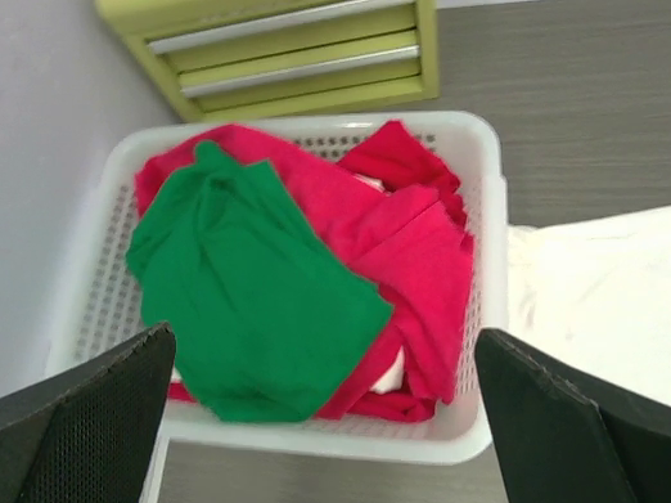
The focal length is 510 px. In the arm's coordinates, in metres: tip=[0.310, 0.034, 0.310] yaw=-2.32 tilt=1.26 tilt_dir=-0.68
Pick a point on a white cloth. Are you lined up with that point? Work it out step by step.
White cloth: pixel (638, 299)
Spot straight below the gripper: (403, 417)
Error right in the picture ~ 0.197 m
Error up in the picture ~ 0.093 m
Picture right, in the arm's axes = (cos(yaw), sin(yaw)) = (cos(-2.32), sin(-2.32)) = (-0.681, -0.732)
Picture up, in the arm's axes = (-sin(yaw), cos(yaw)) = (0.732, -0.681)
Move = error right * picture right + error up * picture up = 0.197 * (-0.681, -0.732) + 0.093 * (0.732, -0.681) = (-0.066, -0.208) m
Target = tip + move = (0.310, 0.034) + (-0.066, -0.208) = (0.244, -0.174) m
Distance to move = sqrt((-0.066)**2 + (-0.208)**2) = 0.218 m
Lined up (within 0.02 m)? 0.218 >= 0.02, so no
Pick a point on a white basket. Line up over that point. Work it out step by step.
White basket: pixel (100, 295)
Spot straight below the gripper: (403, 417)
Error right in the picture ~ -0.253 m
Error up in the picture ~ 0.106 m
Picture right, in the arm's axes = (cos(yaw), sin(yaw)) = (cos(-2.32), sin(-2.32)) = (-0.681, -0.732)
Picture up, in the arm's axes = (-sin(yaw), cos(yaw)) = (0.732, -0.681)
Move = error right * picture right + error up * picture up = -0.253 * (-0.681, -0.732) + 0.106 * (0.732, -0.681) = (0.250, 0.113) m
Target = tip + move = (0.310, 0.034) + (0.250, 0.113) = (0.560, 0.147) m
Distance to move = sqrt(0.250**2 + 0.113**2) = 0.274 m
Lined up before the move (within 0.02 m)? 0.274 >= 0.02, so no
